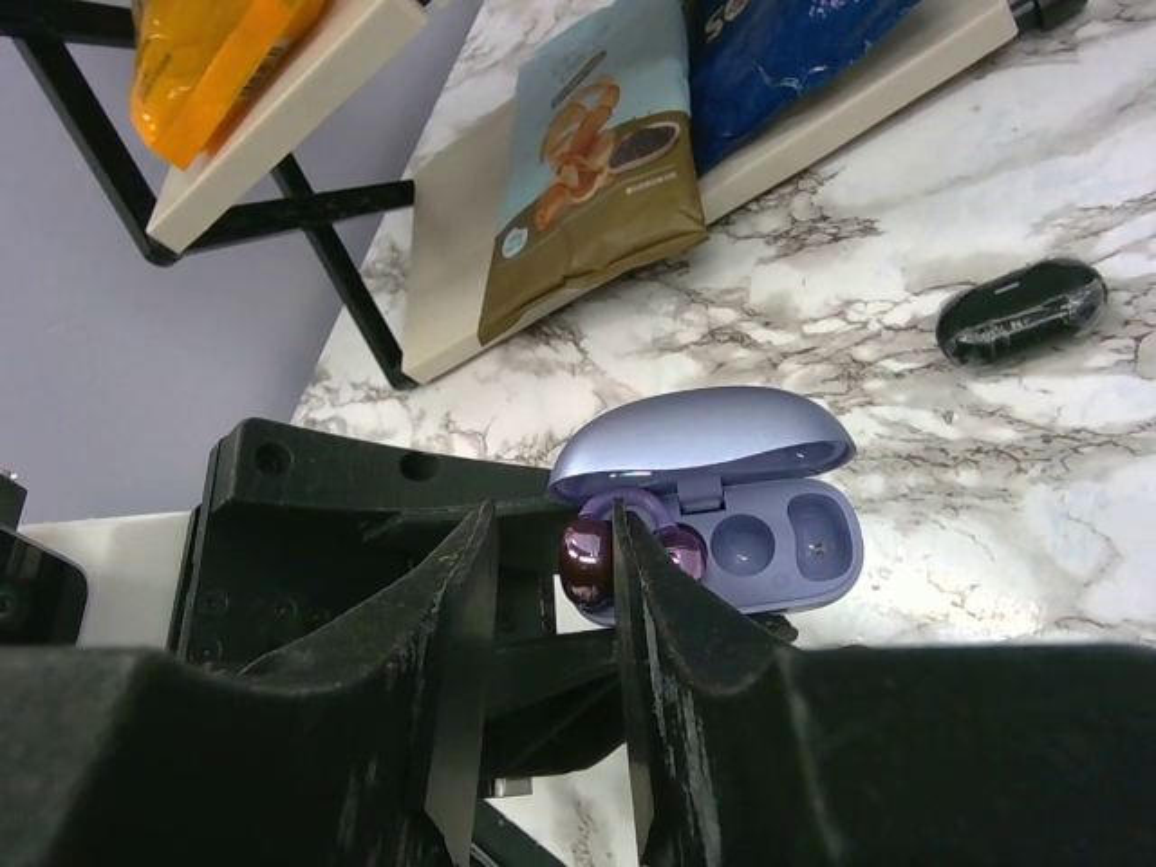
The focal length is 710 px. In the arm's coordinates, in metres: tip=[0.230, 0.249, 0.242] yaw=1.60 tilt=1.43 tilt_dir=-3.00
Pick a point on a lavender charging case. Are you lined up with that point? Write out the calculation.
Lavender charging case: pixel (732, 459)
Spot straight below the gripper: (575, 541)
Gap right in the picture: about 0.040 m
Gap up in the picture: about 0.006 m
Picture right, in the arm's axes = (cos(yaw), sin(yaw)) = (cos(1.60), sin(1.60)) = (-0.029, 1.000)
Picture up, in the arm's axes = (-sin(yaw), cos(yaw)) = (-1.000, -0.029)
Move = gap right * picture right + gap up * picture up = 0.040 * (-0.029, 1.000) + 0.006 * (-1.000, -0.029) = (-0.007, 0.040) m
Target = tip + move = (0.230, 0.249) + (-0.007, 0.040) = (0.223, 0.289) m
Length of the move = sqrt((-0.007)^2 + 0.040^2) = 0.041 m
Lined up (within 0.02 m)? 0.041 >= 0.02, so no
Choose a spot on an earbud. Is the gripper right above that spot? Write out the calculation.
Earbud: pixel (587, 560)
Spot straight below the gripper: (575, 541)
Gap right in the picture: about 0.002 m
Gap up in the picture: about -0.004 m
Picture right, in the arm's axes = (cos(yaw), sin(yaw)) = (cos(1.60), sin(1.60)) = (-0.029, 1.000)
Picture up, in the arm's axes = (-sin(yaw), cos(yaw)) = (-1.000, -0.029)
Move = gap right * picture right + gap up * picture up = 0.002 * (-0.029, 1.000) + (-0.004) * (-1.000, -0.029) = (0.004, 0.002) m
Target = tip + move = (0.230, 0.249) + (0.004, 0.002) = (0.234, 0.251) m
Length of the move = sqrt(0.004^2 + 0.002^2) = 0.004 m
Lined up (within 0.02 m)? 0.004 < 0.02, so yes
